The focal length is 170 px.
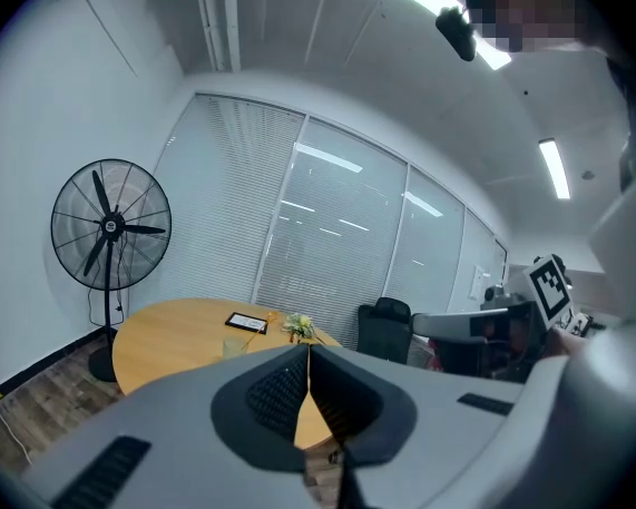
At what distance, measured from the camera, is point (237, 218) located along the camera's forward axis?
115.2cm

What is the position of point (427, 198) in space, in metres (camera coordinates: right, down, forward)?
(1.195, -0.616, 1.648)

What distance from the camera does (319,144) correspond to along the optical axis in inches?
51.93

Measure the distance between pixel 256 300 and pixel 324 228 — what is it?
30.10 inches

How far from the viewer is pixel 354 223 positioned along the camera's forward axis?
140.0 cm

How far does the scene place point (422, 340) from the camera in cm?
119.4

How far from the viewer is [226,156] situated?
1114 mm

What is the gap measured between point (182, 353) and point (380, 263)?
1.486m

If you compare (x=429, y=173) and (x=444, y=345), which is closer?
(x=444, y=345)

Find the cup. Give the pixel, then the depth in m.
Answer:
(234, 345), 0.422 m

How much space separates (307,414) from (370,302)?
3.960 ft

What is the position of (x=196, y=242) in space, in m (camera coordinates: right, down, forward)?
(-0.891, -0.100, 1.064)

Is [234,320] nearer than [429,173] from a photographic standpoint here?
Yes

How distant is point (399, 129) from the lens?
1.572m

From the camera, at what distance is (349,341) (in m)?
1.396

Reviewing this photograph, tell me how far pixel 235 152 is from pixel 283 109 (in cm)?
60.1

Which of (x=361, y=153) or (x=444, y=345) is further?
(x=361, y=153)

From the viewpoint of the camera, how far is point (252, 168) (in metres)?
1.174
